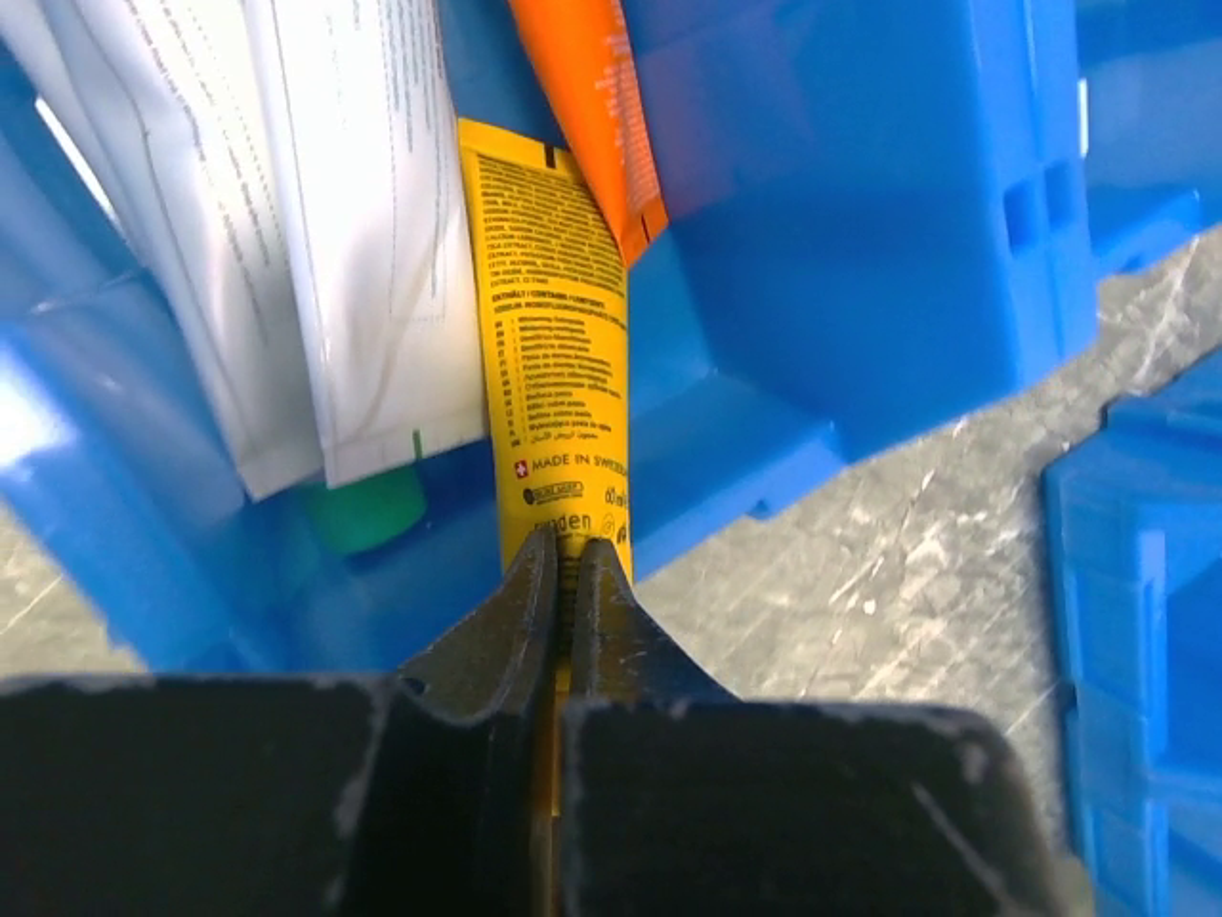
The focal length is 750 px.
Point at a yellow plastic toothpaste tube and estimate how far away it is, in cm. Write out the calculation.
Position in the image: (548, 266)
Edge pixels: (485, 372), (627, 358)
Span in pixels = √((627 - 485)² + (372 - 358)²) = 143 px
True span ≈ 3.2 cm
Depth = focal length · true span / span in pixels = 750 · 3.2 / 143 = 16.8 cm
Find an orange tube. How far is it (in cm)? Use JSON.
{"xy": [575, 39], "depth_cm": 16.4}
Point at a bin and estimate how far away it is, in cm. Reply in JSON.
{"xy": [875, 266], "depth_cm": 15.3}
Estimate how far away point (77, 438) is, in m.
0.078
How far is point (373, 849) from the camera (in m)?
0.036
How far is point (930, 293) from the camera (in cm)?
14.4
